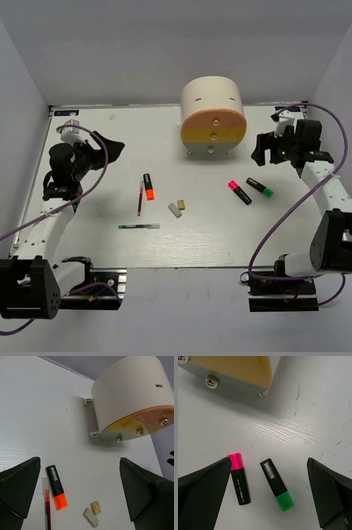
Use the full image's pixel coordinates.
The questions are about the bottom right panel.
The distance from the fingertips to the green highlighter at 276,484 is 138mm.
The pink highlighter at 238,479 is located 158mm from the end effector's fingertips.
